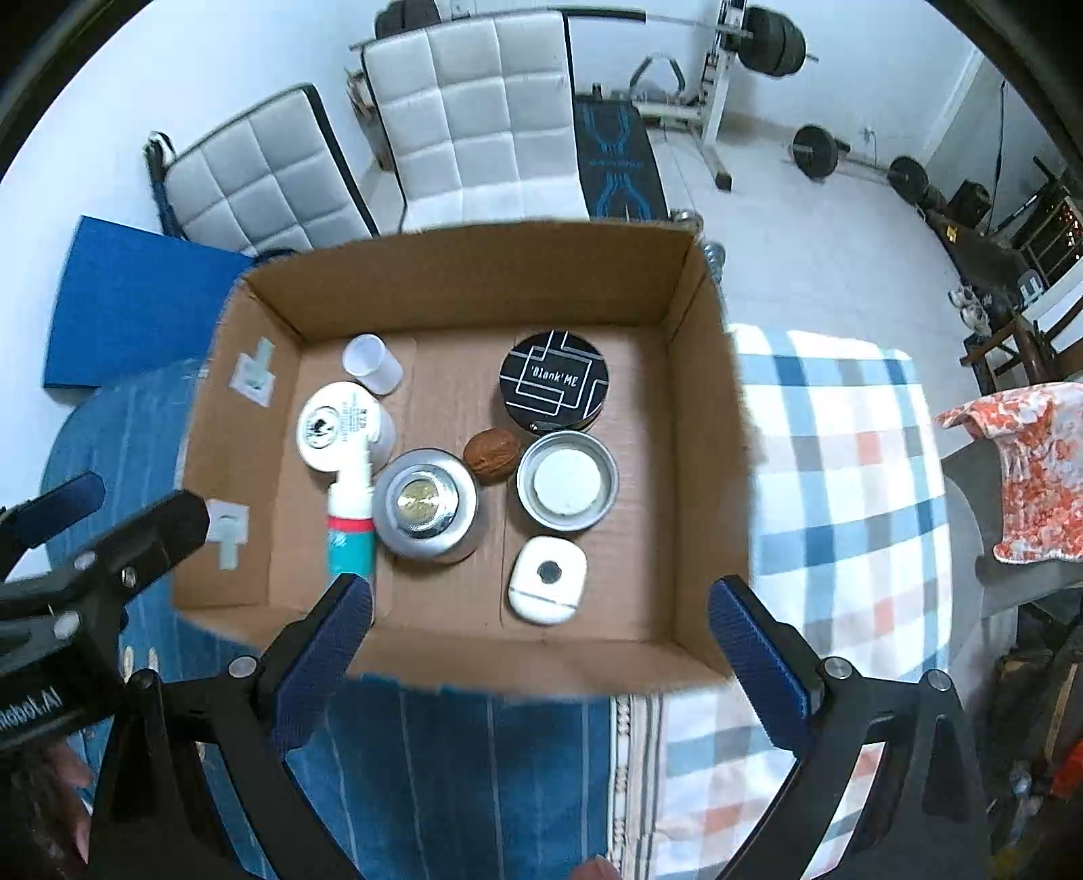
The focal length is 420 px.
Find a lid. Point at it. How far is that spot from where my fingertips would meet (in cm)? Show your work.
Where the fingertips would meet: pixel (544, 572), depth ≈ 12.9 cm
Lid: pixel (554, 377), depth ≈ 27.5 cm
Forward = object depth - fingertip depth = 27.5 - 12.9 = 14.6 cm
Right of the fingertips ≈ 0.8 cm
Down from the fingertips ≈ -9.0 cm
Total distance = √(forward² + right² + down²) = √(14.6² + 0.8² + (-9.0)²) = 17.2 cm
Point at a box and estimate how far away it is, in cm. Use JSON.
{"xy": [449, 298], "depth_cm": 28.9}
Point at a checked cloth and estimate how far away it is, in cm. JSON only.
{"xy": [851, 554], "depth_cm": 25.7}
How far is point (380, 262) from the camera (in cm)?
24.6
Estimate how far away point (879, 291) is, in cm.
114.8
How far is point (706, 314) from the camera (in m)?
0.218
